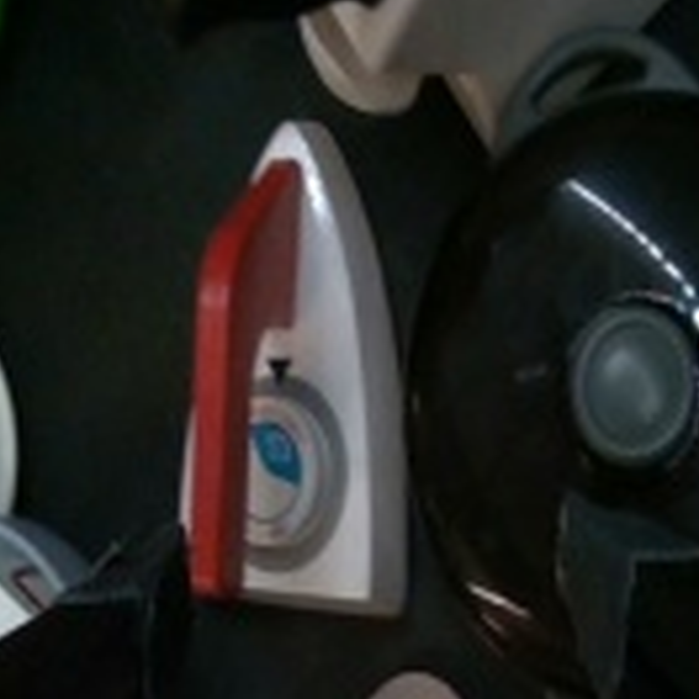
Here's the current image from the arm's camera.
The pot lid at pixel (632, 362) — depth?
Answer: Roughly 173 mm.
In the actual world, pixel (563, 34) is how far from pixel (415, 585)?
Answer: Roughly 129 mm.
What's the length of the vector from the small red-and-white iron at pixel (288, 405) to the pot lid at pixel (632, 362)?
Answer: Roughly 110 mm.
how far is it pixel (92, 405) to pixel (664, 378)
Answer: Roughly 210 mm.
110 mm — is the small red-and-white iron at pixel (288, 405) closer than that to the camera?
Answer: No.
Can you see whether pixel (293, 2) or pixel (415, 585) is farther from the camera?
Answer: Pixel (415, 585).
